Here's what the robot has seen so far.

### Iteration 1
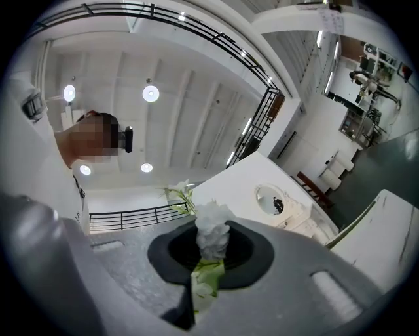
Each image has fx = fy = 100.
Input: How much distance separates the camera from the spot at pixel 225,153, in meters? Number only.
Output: 7.42

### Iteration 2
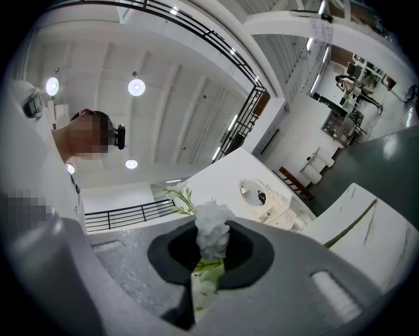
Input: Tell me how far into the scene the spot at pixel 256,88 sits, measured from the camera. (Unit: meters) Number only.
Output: 3.06
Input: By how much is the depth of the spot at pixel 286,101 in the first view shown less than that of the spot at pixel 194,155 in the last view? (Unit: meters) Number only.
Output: 4.78
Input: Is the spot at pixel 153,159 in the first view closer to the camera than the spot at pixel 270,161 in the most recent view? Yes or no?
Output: no
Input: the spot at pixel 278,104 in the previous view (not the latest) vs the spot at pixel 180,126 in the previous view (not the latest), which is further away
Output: spot at pixel 180,126 in the previous view (not the latest)
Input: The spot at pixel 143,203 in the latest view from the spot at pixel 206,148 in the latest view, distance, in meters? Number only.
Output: 5.29
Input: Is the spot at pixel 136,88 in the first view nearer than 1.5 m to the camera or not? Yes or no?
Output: no
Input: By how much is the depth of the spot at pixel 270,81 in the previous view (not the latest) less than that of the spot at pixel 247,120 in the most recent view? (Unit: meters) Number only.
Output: 1.33
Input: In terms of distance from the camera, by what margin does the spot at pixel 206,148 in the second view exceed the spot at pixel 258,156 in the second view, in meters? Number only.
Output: 3.31
